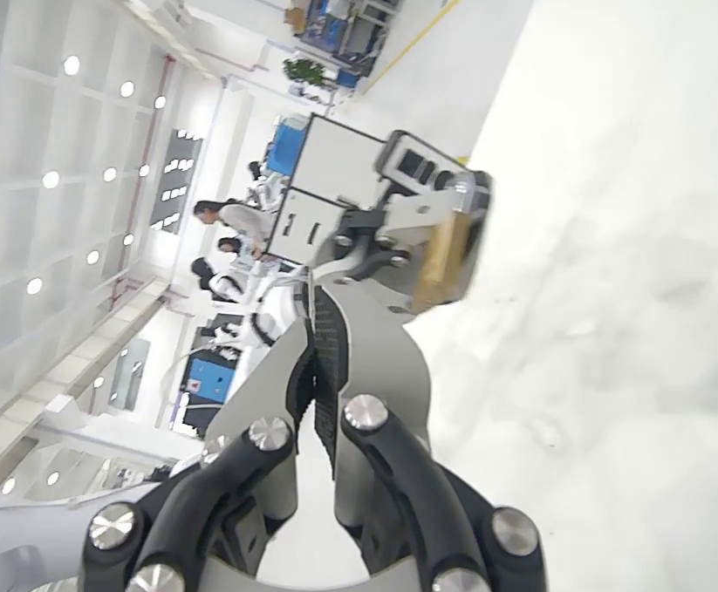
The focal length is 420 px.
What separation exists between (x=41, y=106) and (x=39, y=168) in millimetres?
614

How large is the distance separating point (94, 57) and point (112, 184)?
5.470 ft

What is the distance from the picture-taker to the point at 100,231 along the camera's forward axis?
539.2cm

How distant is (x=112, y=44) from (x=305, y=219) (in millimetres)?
4579

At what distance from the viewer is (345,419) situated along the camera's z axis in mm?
87

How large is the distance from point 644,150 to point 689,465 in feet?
0.680

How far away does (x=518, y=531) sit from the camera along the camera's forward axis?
71mm

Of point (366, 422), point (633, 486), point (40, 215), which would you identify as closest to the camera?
point (366, 422)

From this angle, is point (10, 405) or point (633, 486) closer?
point (633, 486)

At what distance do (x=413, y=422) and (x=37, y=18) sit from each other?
5087 millimetres

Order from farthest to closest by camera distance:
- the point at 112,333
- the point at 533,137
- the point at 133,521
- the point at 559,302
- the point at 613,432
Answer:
the point at 112,333
the point at 533,137
the point at 559,302
the point at 613,432
the point at 133,521

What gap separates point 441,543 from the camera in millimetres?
64

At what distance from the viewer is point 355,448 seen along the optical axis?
8.6 cm

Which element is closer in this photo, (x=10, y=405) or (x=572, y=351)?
(x=572, y=351)

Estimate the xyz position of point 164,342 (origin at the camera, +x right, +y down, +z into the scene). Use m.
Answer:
(-2.829, 0.659, 5.906)

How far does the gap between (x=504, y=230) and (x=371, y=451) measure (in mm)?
412

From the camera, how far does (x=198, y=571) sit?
0.189 feet

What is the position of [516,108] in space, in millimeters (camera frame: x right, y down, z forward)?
(180, -214, 511)

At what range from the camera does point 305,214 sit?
72.04 inches

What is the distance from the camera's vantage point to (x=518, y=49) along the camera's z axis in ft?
1.807

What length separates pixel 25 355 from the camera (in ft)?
14.659

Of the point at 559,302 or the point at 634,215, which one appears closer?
the point at 634,215

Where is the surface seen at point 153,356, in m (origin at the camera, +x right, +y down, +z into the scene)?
(-2.994, 0.866, 5.861)
